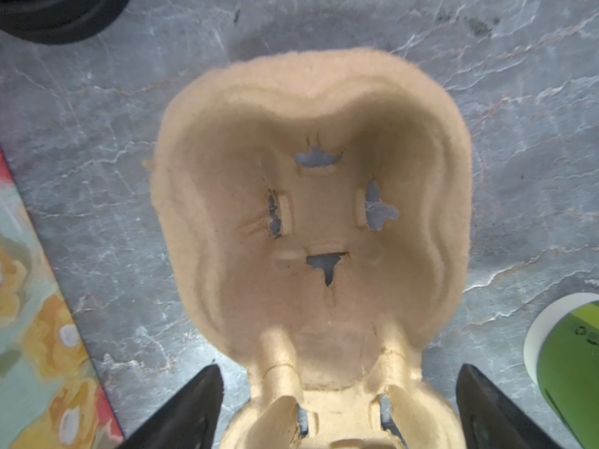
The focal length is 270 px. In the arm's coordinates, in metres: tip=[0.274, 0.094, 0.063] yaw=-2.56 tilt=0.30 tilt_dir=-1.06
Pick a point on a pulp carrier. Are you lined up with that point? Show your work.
Pulp carrier: pixel (316, 226)
Spot straight below the gripper: (334, 306)
Gap right in the image ≈ -0.009 m
Gap up in the image ≈ 0.043 m
Image right, in the arm's axes = (cos(yaw), sin(yaw)) = (cos(-2.56), sin(-2.56)) = (-0.836, -0.549)
Image up, in the arm's axes = (-sin(yaw), cos(yaw)) = (0.549, -0.836)
Move = gap right × image right + gap up × image up = -0.009 × (-0.836, -0.549) + 0.043 × (0.549, -0.836) = (0.031, -0.031) m
New position = tip + move = (0.274, 0.094) + (0.031, -0.031) = (0.305, 0.063) m
Length of the move = √(0.031² + (-0.031)²) = 0.044 m
Lined up (within 0.02 m)? 0.044 ≥ 0.02, so no
